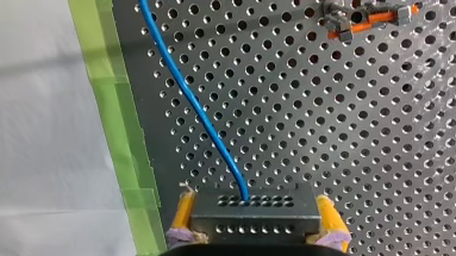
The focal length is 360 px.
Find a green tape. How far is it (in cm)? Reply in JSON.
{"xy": [113, 98], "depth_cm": 36.4}
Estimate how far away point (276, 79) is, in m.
0.339
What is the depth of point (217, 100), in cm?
35.4
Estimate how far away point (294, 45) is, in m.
0.326
